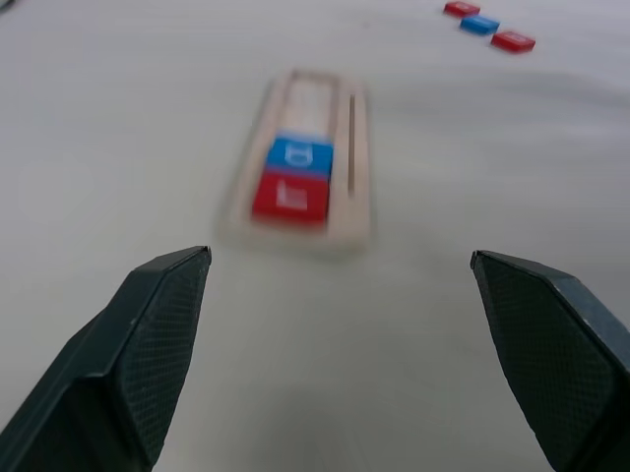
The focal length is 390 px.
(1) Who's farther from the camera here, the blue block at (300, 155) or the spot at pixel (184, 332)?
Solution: the blue block at (300, 155)
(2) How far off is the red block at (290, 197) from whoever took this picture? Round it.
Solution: about 0.19 m
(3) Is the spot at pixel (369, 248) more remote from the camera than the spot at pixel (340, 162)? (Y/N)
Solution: N
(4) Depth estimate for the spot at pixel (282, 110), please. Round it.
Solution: about 0.26 m
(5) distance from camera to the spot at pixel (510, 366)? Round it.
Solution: about 0.08 m
